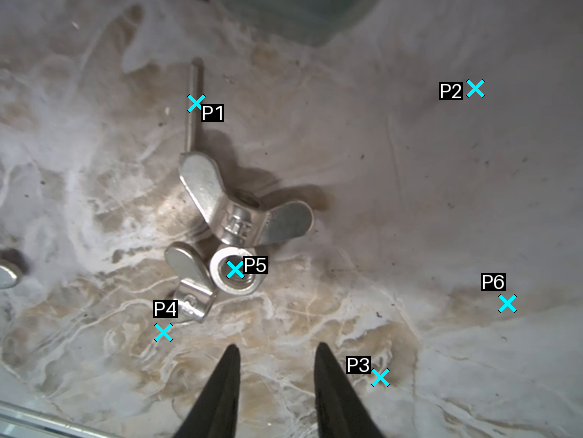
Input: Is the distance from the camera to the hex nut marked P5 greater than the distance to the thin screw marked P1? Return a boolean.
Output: True
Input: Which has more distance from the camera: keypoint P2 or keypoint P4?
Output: Keypoint P4
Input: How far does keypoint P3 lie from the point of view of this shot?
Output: 14.2 cm
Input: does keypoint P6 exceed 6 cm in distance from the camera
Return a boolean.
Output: True
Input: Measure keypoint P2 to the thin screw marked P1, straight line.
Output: 10.0 cm
